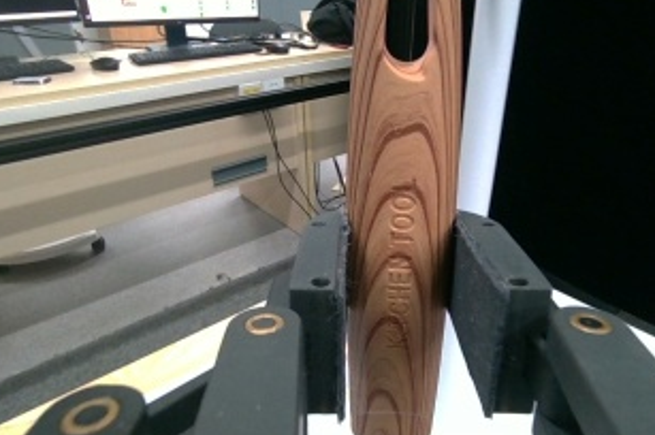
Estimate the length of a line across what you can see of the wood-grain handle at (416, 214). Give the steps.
Physical size ~ 2.3 cm
Edge pixels: (349, 211), (454, 216)
Size in the image = sqrt((454 - 349)**2 + (216 - 211)**2) = 105 px
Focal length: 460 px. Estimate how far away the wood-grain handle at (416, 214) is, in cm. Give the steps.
Distance from the camera = focal length * physical size / size in the image = 460 * 2.3 / 105 = 10.1 cm
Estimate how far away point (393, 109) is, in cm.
9.2
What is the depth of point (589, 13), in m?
0.652
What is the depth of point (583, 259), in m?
0.781
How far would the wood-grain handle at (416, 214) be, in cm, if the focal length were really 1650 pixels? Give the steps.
Distance from the camera = focal length * physical size / size in the image = 1650 * 2.3 / 105 = 36.1 cm
